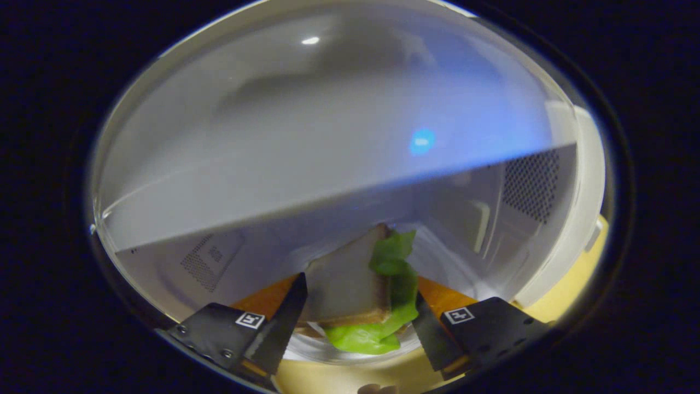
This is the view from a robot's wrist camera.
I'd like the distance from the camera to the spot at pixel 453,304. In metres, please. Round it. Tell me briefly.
Seen from the camera, the spot at pixel 453,304 lies at a depth of 0.08 m.
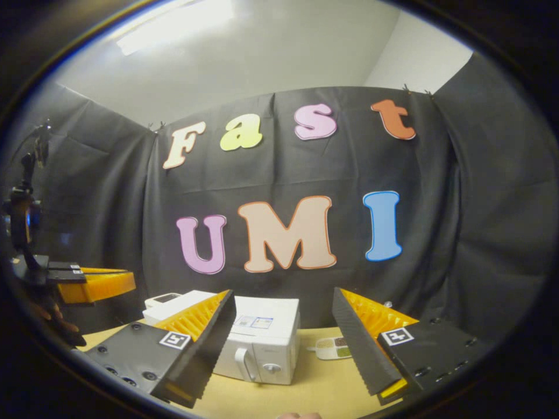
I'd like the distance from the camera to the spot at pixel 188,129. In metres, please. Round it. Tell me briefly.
Seen from the camera, the spot at pixel 188,129 lies at a depth of 0.97 m.
